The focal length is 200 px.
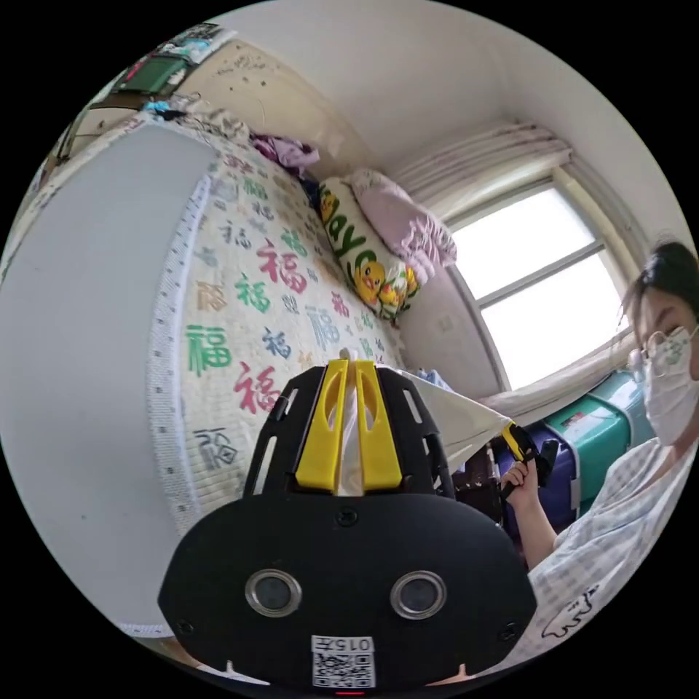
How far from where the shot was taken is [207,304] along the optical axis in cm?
33.5

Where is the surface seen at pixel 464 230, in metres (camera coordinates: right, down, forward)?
(0.900, -1.013, 1.322)

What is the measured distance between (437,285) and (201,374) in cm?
136.3

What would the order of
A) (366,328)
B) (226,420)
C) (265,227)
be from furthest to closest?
(366,328)
(265,227)
(226,420)

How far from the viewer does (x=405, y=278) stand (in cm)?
94.8

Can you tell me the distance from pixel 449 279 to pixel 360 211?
715 millimetres

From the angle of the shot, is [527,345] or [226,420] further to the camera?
[527,345]

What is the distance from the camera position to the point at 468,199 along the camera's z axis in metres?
1.06

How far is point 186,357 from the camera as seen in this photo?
0.885 ft

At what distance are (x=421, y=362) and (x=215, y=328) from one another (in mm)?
1183

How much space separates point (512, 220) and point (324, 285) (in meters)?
1.61

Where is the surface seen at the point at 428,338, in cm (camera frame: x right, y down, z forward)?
(48.8, -11.0, 127.5)

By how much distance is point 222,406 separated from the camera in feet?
0.97

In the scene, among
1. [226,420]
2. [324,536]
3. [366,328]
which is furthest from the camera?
[366,328]

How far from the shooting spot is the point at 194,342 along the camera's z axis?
29.2 cm

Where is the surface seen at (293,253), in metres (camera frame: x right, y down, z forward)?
(-0.218, -0.371, 0.672)

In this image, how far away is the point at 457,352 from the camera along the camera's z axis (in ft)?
3.84

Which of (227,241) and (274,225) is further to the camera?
(274,225)

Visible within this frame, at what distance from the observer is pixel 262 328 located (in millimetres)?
436

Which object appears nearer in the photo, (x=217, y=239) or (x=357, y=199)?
(x=217, y=239)

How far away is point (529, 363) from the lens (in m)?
1.08

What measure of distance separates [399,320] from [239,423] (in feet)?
4.09

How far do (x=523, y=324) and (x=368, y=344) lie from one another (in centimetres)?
114.6
